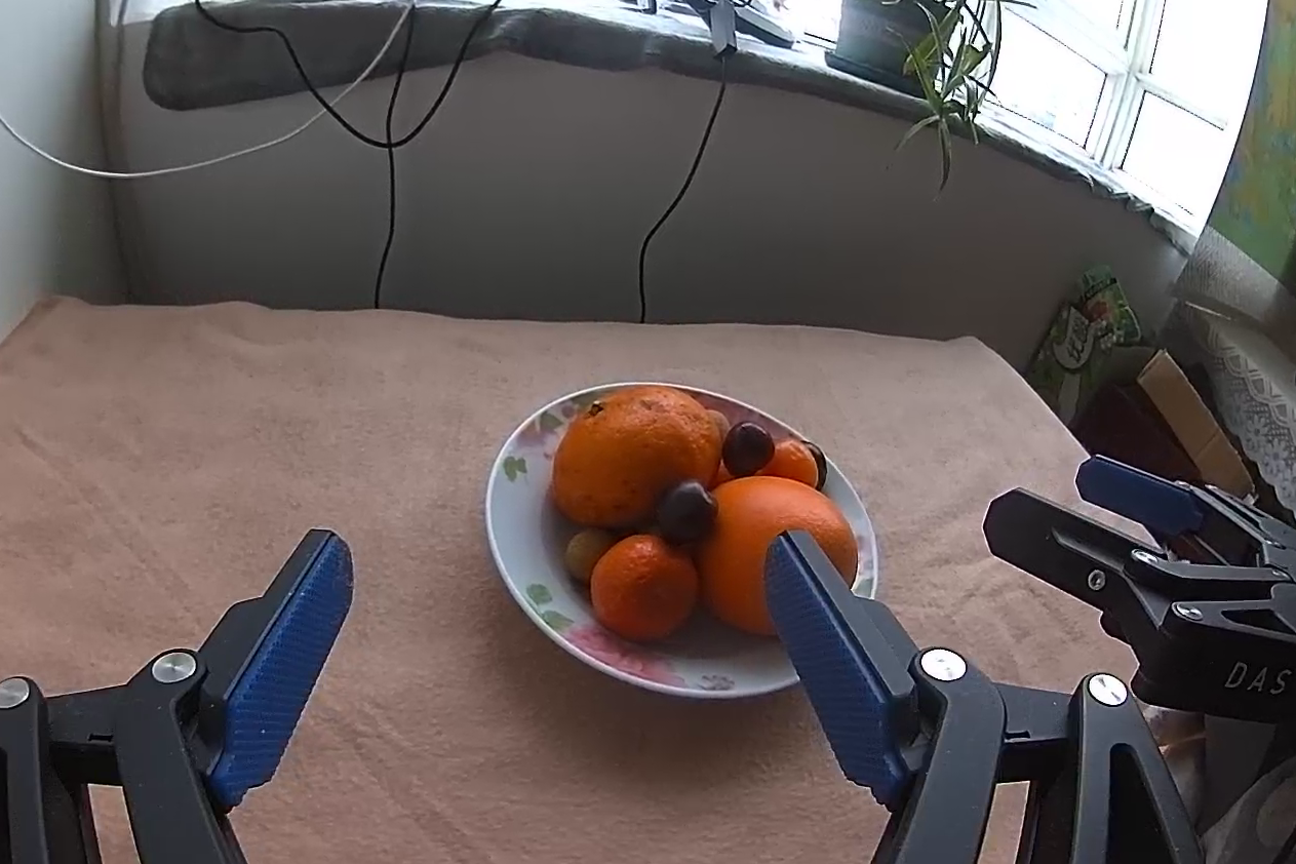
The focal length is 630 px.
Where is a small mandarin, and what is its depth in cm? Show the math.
Location: (642, 586)
Edge pixels: (616, 635), (670, 544)
Size in pixels = √((670 - 616)² + (635 - 544)²) = 106 px
Real size ≈ 3.9 cm
Distance from the camera = focal length · real size / size in pixels = 630 · 3.9 / 106 = 23.2 cm
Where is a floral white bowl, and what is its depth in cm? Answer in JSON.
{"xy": [529, 599], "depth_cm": 22.2}
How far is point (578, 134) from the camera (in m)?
0.49
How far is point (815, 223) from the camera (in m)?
0.58
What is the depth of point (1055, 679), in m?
0.22
